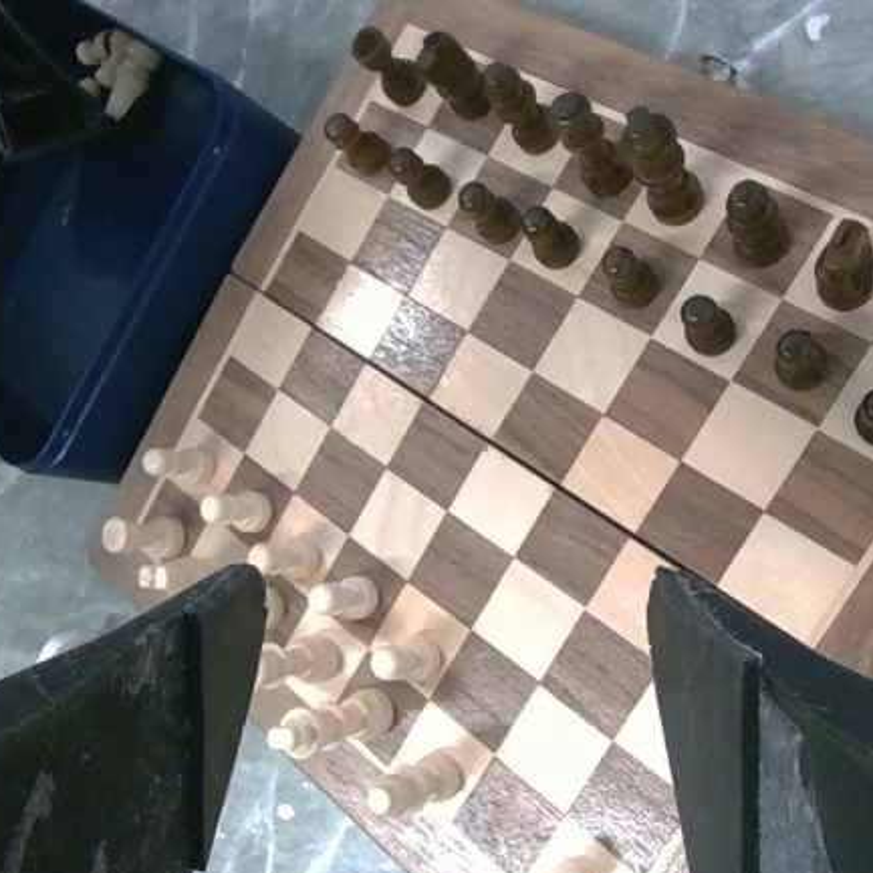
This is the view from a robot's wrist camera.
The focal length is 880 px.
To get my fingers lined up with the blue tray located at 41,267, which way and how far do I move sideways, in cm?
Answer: left by 22.8 cm
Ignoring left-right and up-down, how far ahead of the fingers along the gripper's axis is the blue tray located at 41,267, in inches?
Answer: 11.6 in
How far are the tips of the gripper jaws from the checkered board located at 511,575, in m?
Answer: 0.154 m
